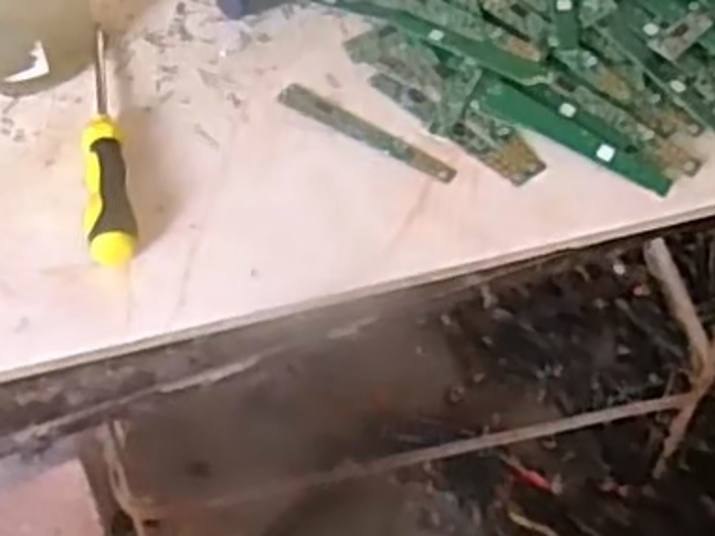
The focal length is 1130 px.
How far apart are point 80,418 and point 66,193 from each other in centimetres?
10.9

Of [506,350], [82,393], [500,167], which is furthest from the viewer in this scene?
[506,350]

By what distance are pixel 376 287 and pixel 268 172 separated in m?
0.079

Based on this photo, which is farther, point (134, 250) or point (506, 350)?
point (506, 350)

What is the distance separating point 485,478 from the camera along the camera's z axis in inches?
34.87

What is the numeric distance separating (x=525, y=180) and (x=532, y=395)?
44.2 cm

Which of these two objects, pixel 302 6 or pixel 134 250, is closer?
pixel 134 250

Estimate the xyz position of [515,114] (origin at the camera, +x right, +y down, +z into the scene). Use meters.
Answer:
(0.076, -0.074, 0.542)

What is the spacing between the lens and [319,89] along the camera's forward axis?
0.559 m

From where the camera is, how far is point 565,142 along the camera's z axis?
21.10 inches

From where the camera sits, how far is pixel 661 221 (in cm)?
52.2

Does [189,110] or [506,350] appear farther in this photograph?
[506,350]

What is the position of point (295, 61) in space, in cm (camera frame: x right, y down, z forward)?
(-3.2, -10.4, 56.9)

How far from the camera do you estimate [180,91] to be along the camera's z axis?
1.829 ft

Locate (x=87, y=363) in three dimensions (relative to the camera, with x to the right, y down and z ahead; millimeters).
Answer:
(-115, 40, 481)

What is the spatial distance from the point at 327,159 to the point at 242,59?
0.262ft

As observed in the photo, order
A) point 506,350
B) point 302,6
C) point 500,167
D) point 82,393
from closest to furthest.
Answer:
1. point 82,393
2. point 500,167
3. point 302,6
4. point 506,350

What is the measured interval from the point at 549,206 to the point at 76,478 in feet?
1.477

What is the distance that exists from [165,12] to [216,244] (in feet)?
0.502

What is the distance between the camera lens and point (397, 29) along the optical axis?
1.887 feet

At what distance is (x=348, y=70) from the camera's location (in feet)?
1.849

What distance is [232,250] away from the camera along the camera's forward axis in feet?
1.663

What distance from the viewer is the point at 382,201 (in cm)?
52.1
